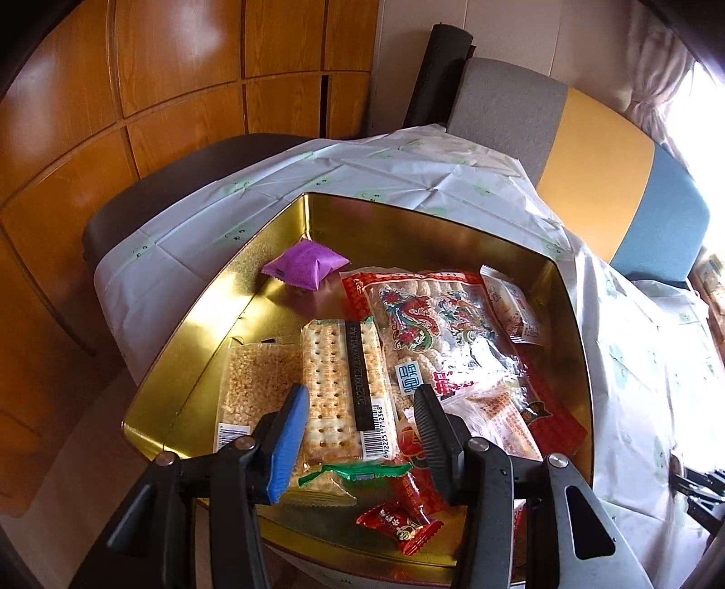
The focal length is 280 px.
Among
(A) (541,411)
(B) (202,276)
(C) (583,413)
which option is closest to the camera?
(C) (583,413)

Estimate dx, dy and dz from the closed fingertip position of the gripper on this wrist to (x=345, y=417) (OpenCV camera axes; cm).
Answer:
(-0.7, 1.8, 0.8)

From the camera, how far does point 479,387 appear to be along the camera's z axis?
0.164 meters

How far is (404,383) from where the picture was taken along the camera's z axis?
0.542 ft

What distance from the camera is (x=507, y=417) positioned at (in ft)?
0.458

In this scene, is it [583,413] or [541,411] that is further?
[541,411]

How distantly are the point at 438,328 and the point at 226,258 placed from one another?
0.748ft

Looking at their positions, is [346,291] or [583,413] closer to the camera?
[583,413]

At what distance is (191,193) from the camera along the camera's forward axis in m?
0.376

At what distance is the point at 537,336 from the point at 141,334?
1.174 ft

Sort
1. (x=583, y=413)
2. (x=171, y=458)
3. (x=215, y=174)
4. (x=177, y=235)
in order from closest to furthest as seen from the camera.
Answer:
(x=171, y=458) → (x=583, y=413) → (x=177, y=235) → (x=215, y=174)

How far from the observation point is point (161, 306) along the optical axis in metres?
0.225

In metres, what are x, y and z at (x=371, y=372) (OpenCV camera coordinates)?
(0.006, 0.032, 0.158)

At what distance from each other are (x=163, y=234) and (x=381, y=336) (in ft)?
1.081

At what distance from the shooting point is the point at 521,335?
7.77 inches

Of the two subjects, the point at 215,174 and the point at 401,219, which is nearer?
the point at 401,219

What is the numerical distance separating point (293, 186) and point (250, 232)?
12.8cm

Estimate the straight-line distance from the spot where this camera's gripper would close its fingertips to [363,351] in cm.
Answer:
3.7

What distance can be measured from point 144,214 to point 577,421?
0.603 metres

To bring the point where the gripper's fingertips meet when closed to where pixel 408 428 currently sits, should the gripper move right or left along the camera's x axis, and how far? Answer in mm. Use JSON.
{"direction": "right", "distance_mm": 28}

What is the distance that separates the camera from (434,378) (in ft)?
0.540

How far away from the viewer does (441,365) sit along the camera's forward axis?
0.173 meters

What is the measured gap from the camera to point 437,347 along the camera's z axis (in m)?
0.183

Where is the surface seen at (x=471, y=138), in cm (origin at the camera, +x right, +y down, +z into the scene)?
(39.0, -62.0, 77.2)

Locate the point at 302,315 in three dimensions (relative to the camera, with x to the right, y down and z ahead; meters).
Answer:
(-0.048, -0.001, 0.229)

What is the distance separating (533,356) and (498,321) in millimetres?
44

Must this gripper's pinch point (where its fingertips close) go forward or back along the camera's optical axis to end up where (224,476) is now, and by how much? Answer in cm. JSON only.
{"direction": "back", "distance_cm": 7.3}
